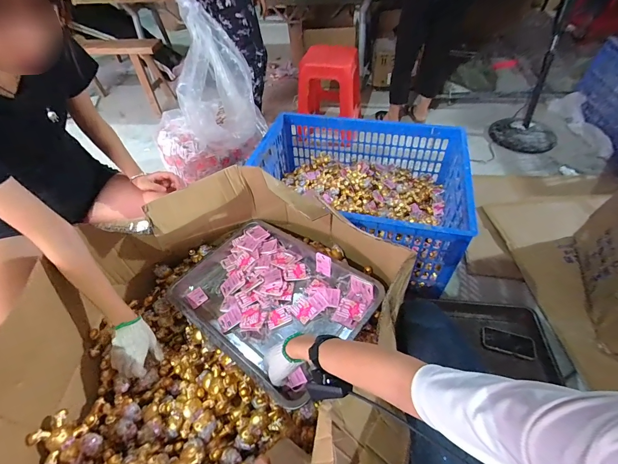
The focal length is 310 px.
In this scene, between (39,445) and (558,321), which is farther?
(558,321)

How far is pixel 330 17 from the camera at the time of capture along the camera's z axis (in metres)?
2.274

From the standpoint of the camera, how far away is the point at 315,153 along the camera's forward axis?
1513 millimetres

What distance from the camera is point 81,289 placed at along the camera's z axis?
0.650 m

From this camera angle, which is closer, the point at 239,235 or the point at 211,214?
the point at 211,214

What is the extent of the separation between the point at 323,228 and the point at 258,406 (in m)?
0.483

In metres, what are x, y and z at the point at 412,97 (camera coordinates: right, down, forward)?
(0.681, -0.885, 2.039)

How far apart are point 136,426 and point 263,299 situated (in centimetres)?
36.5

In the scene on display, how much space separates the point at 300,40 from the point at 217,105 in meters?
1.364

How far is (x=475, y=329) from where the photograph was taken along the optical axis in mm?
1106

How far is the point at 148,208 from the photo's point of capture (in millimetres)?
735

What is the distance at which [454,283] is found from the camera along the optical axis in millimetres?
1218

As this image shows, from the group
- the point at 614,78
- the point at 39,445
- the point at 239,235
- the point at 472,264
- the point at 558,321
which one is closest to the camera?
the point at 39,445

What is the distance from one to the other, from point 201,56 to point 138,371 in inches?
46.65

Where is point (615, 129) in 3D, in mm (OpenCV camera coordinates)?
(1385, -465, 1404)

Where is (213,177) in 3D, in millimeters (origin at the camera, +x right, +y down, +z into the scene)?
(-242, -138, 787)

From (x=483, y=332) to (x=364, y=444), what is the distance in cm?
76.1

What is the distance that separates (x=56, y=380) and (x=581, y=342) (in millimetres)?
1501

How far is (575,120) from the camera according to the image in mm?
1568

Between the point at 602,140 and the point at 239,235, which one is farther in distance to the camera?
the point at 602,140

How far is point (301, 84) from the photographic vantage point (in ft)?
5.768

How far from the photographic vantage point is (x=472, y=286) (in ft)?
3.962

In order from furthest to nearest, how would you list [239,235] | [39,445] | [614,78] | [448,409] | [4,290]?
[614,78], [239,235], [4,290], [39,445], [448,409]
